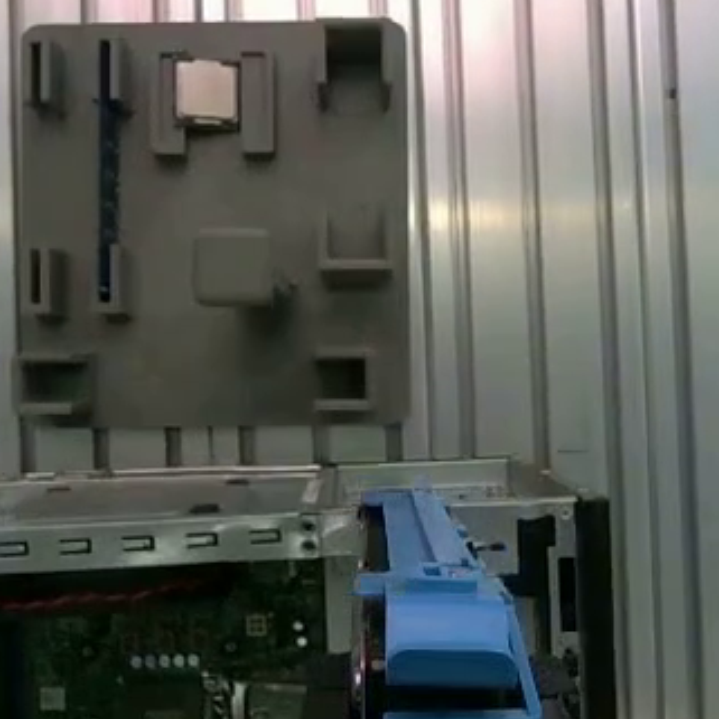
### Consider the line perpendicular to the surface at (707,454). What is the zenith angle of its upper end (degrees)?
0

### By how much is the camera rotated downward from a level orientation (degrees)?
89

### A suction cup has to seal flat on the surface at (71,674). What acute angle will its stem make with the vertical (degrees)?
1

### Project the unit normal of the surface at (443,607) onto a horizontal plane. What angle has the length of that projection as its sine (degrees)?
79

